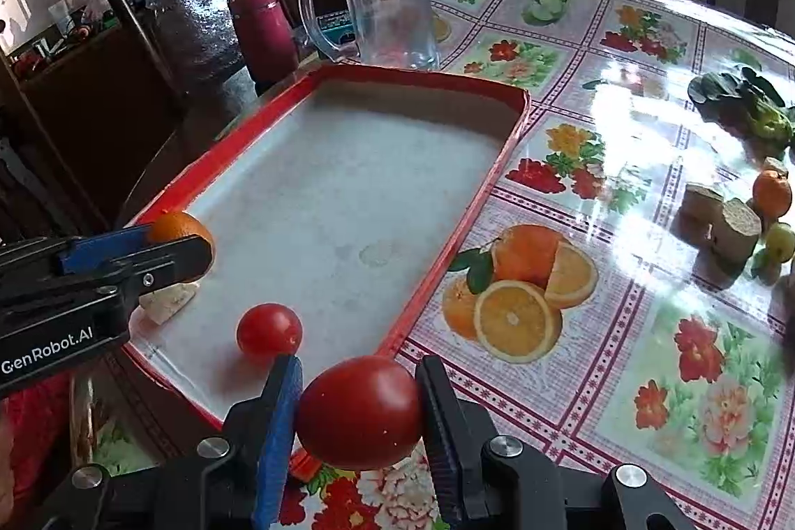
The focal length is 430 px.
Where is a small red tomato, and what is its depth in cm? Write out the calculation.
Pixel: (269, 328)
Opposite edges: (236, 332), (302, 332)
Span in pixels = 302 − 236 = 66 px
Physical span ≈ 3.3 cm
Depth = focal length × physical span / span in pixels = 430 × 3.3 / 66 = 21.5 cm
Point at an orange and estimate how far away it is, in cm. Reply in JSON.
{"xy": [177, 227], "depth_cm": 19.5}
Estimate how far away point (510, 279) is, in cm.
22.2
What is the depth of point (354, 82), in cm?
37.8
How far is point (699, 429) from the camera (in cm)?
13.9
